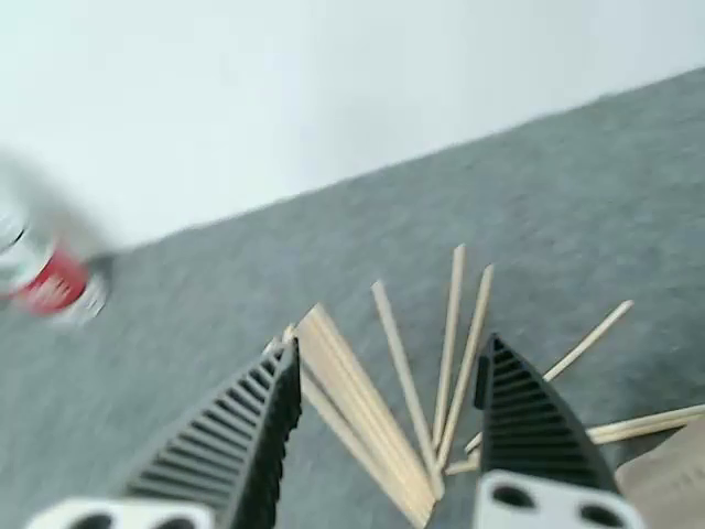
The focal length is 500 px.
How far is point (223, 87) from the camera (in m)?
0.415
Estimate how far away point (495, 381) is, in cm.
10.2
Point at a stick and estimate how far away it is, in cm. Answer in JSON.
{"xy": [382, 303], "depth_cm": 44.2}
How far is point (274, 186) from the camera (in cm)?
51.6
